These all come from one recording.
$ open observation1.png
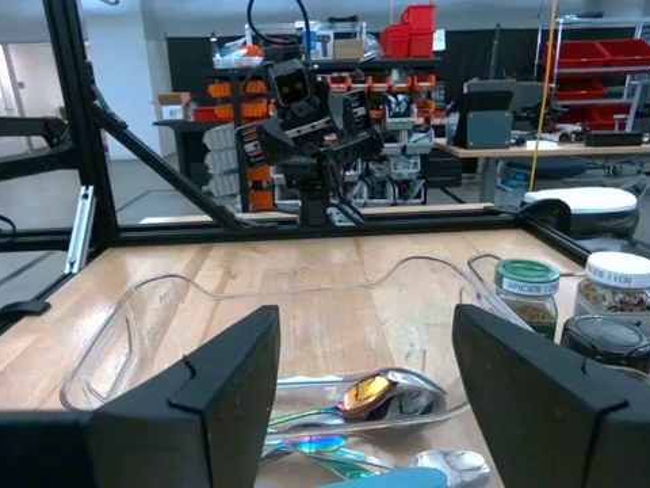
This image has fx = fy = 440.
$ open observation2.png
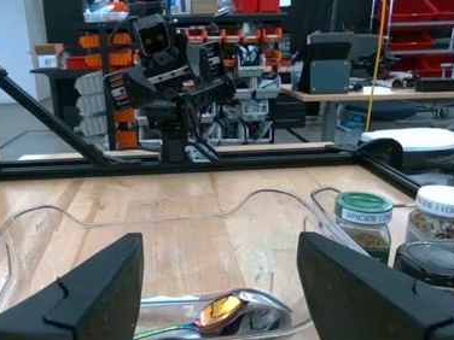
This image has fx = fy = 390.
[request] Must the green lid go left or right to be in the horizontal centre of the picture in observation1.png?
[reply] left
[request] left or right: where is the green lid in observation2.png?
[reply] right
